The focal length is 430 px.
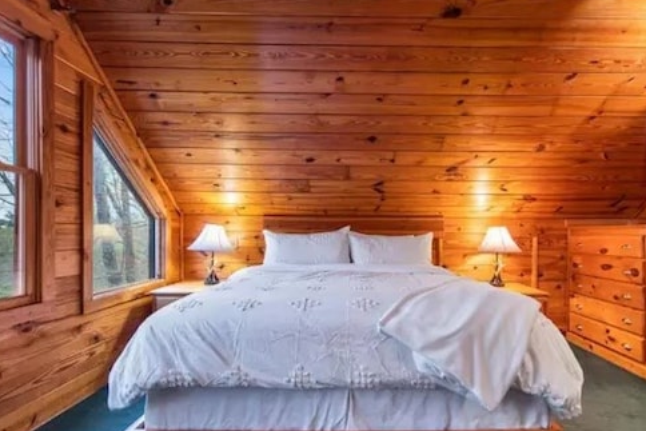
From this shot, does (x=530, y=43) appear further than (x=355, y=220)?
No

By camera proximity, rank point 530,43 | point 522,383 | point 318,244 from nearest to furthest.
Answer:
1. point 522,383
2. point 530,43
3. point 318,244

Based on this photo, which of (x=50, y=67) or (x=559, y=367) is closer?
(x=559, y=367)

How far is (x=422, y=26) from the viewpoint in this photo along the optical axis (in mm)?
2570

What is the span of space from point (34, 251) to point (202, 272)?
5.63 feet

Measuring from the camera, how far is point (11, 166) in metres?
2.19

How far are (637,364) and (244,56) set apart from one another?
337 centimetres

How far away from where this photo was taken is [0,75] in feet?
7.30

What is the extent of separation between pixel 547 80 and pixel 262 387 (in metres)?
2.58

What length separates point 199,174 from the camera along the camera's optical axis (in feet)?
11.7

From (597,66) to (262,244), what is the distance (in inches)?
112

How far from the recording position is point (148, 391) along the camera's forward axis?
1723 millimetres

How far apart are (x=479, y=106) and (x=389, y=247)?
48.5 inches

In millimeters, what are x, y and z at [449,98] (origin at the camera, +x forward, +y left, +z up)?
(2926, -865, 799)

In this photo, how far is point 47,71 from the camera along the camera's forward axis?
2359 millimetres

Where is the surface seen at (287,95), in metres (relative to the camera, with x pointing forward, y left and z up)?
(2.97, 0.23, 0.81)

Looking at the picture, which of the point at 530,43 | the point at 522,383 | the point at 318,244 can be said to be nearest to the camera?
the point at 522,383

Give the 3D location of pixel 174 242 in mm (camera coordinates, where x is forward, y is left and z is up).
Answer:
(3834, 1282, -237)

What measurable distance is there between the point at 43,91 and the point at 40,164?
378 millimetres

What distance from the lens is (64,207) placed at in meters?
2.49

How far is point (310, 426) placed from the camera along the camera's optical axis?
168cm

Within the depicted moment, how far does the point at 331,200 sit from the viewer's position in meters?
3.69

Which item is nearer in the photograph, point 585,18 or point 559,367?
point 559,367
